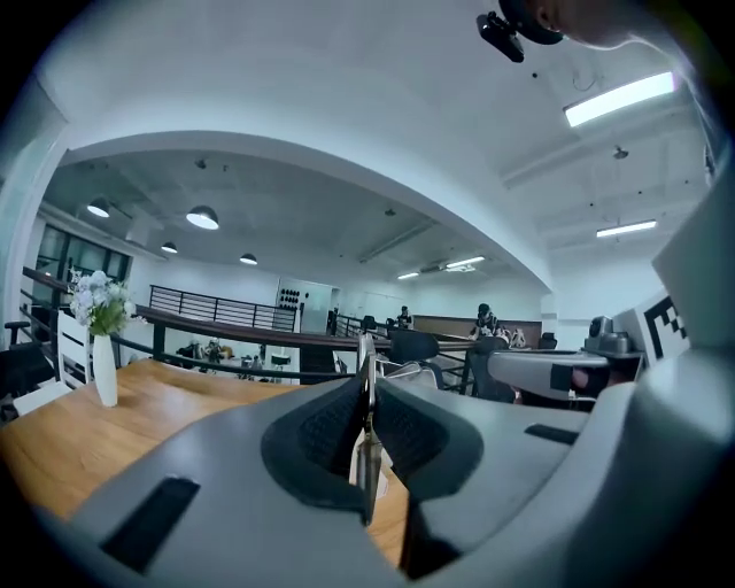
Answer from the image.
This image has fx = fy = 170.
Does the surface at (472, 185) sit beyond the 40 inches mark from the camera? yes
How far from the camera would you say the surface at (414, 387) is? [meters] Maybe 0.085 meters.
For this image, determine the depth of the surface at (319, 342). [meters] About 0.932 meters.
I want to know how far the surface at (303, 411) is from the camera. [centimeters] Its depth is about 6.1 centimeters.
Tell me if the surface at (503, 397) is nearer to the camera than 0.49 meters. no
